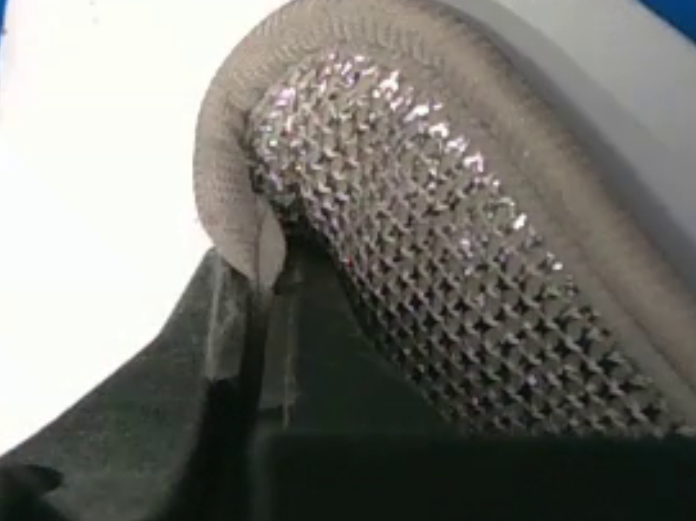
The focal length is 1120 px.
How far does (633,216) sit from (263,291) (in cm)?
4.0

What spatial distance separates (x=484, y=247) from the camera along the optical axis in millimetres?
117

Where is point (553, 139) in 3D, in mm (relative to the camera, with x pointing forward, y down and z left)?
(114, -13, -21)

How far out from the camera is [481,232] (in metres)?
0.116

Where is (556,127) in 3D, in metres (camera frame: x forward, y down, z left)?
(0.116, -0.014, -0.022)

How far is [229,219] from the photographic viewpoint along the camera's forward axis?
0.438 feet

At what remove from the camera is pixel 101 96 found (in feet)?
0.587

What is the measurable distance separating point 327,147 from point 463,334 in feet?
0.085

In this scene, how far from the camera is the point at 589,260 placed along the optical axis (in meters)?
0.112

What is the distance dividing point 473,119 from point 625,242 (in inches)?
0.78

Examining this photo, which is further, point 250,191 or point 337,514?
point 250,191

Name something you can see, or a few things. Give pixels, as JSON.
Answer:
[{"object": "grey mesh cloth", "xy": [445, 257]}]

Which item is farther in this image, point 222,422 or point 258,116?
point 258,116

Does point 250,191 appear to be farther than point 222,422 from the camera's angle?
Yes

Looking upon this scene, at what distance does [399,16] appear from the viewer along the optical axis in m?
0.120

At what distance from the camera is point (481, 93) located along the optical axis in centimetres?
11.6

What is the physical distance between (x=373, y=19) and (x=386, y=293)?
1.20 inches

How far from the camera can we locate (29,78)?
0.625 ft
